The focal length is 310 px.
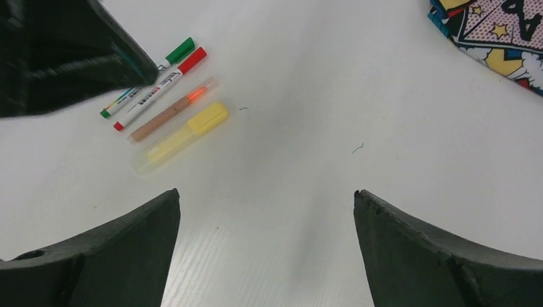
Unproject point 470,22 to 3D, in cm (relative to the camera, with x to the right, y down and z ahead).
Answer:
(22.6, -14.9, 35.9)

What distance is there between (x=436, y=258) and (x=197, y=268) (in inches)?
10.58

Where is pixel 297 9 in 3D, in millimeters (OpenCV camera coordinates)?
(33, -186, 409)

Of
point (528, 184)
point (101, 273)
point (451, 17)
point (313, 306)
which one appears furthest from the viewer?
point (451, 17)

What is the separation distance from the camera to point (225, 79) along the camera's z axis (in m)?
0.38

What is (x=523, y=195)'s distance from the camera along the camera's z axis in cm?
32.0

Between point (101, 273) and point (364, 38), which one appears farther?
point (364, 38)

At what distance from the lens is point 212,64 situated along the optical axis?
0.38 m

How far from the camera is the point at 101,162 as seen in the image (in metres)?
0.34

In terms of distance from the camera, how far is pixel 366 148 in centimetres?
34.2

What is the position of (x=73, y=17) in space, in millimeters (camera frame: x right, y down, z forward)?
(-84, -57, 132)

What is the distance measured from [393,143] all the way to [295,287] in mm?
183

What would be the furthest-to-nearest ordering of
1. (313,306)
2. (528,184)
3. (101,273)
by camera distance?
1. (528,184)
2. (313,306)
3. (101,273)

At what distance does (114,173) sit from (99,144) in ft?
0.14

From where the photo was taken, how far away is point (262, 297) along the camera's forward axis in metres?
0.29

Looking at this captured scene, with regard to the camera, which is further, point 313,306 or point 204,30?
point 204,30

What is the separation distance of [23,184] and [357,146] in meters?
0.37

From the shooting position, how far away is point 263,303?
0.955 ft

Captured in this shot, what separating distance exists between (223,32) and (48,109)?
0.29 metres

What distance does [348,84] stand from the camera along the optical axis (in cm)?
36.9

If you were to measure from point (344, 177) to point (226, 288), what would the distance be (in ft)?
0.53

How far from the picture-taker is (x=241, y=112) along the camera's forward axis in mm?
360

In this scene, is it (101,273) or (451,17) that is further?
(451,17)
